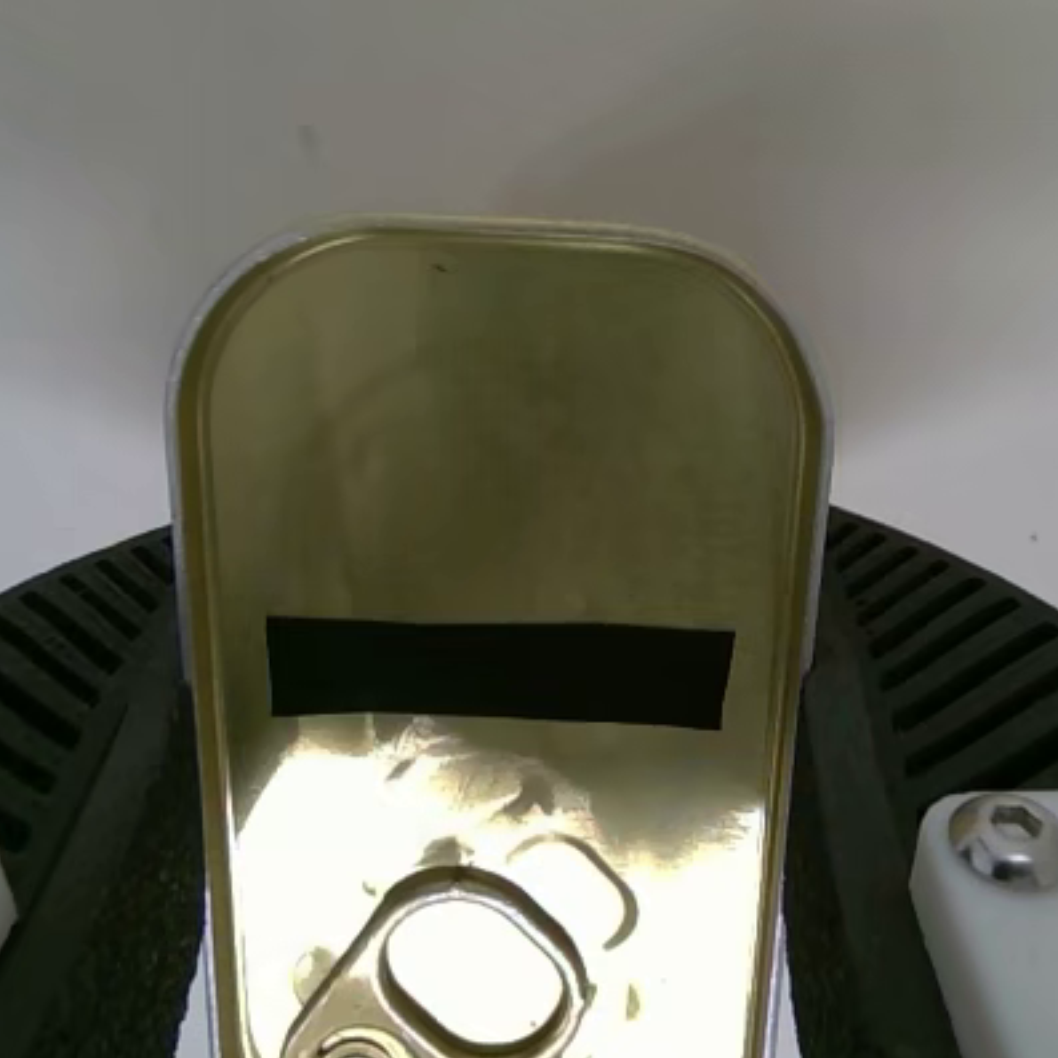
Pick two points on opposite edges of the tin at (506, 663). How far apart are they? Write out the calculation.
Physical size ≈ 5.4 cm
Edges: (187, 663), (808, 663)
Size in pixels = 808 - 187 = 621 px
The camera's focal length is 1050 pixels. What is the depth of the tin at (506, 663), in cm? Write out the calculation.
Distance from the camera = focal length · physical size / size in pixels = 1050 · 5.4 / 621 = 9.1 cm
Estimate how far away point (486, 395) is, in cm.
8.7
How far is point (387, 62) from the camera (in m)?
0.146
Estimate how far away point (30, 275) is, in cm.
15.3
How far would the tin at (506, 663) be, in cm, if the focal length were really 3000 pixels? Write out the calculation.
Distance from the camera = focal length · physical size / size in pixels = 3000 · 5.4 / 621 = 26.1 cm
